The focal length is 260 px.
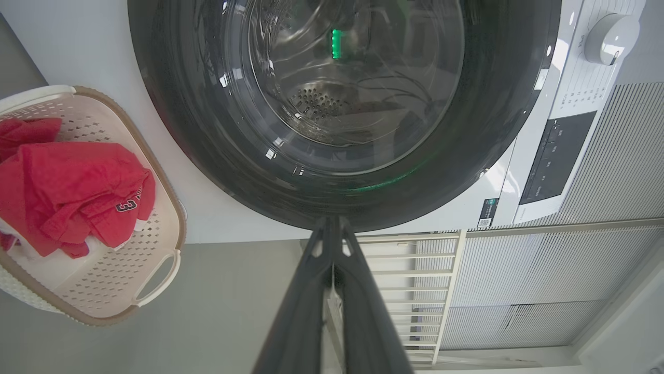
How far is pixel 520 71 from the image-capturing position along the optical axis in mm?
268

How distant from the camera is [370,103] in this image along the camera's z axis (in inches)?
14.60

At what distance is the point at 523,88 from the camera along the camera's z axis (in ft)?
0.898

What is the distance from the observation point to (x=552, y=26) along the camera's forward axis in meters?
0.234

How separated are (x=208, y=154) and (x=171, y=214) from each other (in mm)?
160

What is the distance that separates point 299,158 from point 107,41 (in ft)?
0.979

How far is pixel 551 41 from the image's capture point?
242 mm

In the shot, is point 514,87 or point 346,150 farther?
point 346,150

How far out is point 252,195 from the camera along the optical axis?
0.380 meters

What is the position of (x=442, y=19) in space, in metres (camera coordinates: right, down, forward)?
(0.128, -0.188, 0.288)

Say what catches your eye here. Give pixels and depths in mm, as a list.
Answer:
- clothes (68, 182): 292 mm
- door (207, 130): 334 mm

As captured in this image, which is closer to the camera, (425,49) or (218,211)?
(425,49)

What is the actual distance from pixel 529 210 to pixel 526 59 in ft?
0.917

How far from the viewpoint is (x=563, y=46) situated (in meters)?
0.284

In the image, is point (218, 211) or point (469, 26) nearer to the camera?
point (469, 26)

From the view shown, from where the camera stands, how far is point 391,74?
345 millimetres

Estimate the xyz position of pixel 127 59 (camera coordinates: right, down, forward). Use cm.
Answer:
(-27.7, -16.4, 32.6)

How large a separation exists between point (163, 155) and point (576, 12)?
586 mm
